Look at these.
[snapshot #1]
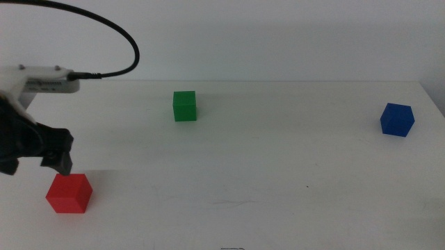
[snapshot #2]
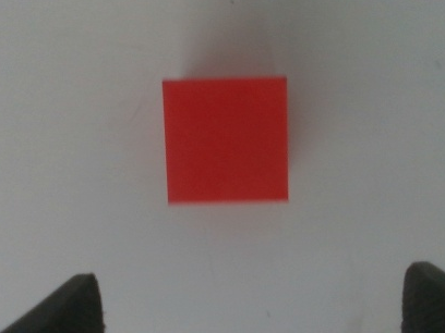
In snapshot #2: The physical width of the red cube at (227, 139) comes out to 4.7 cm.
